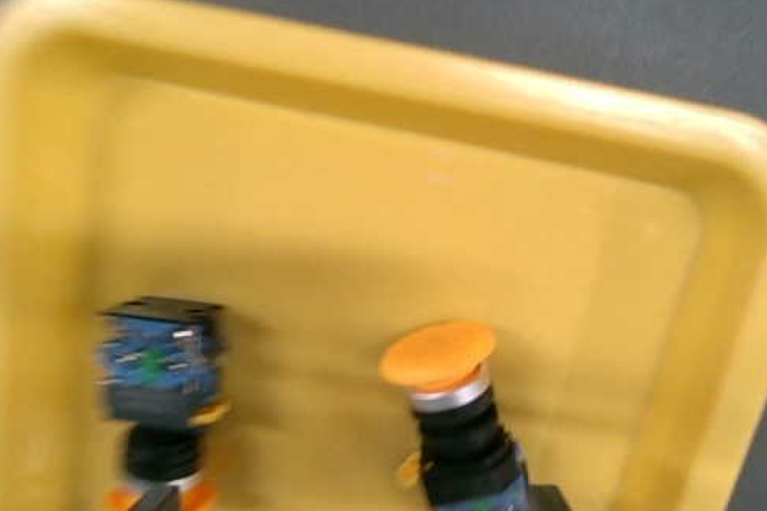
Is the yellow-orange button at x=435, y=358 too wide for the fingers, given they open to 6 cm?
No.
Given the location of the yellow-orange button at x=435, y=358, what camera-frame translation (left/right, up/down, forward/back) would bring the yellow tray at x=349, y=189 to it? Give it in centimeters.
Right 2.9 cm, down 5.8 cm and back 1.8 cm.
